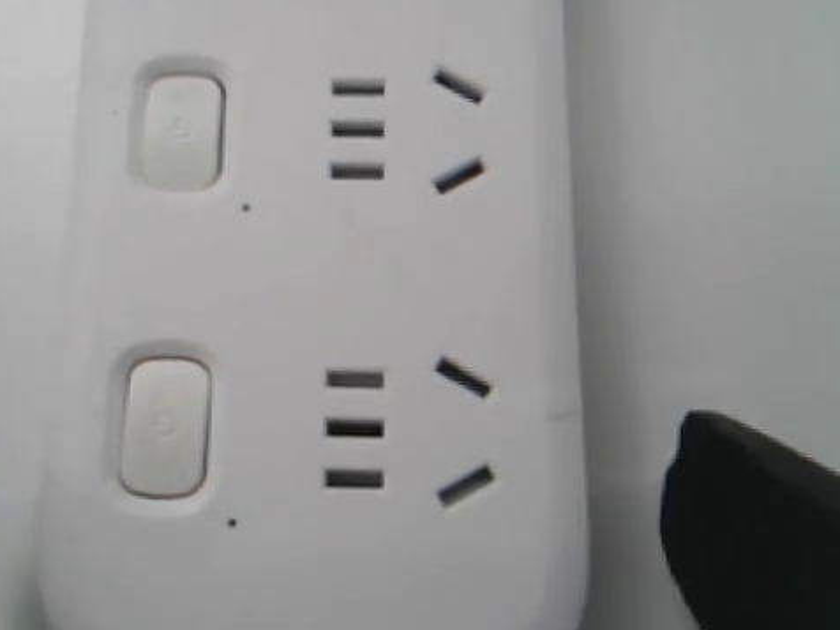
The TCP, moving up or down in the tool frame to center on the power strip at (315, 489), needs to go 1.4 centimetres up.
